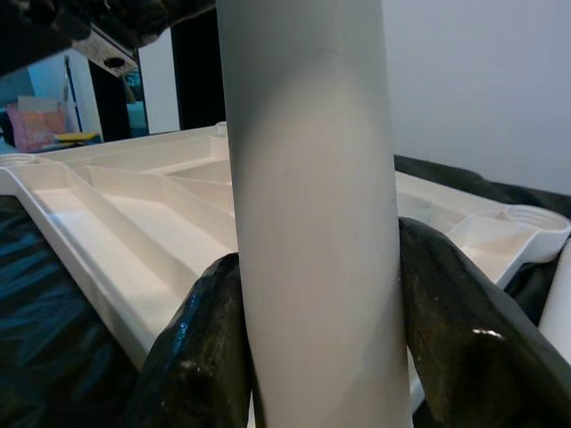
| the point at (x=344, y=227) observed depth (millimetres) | 67 |
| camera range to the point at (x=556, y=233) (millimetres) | 299 |
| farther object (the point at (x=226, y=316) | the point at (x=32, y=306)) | point at (x=32, y=306) |
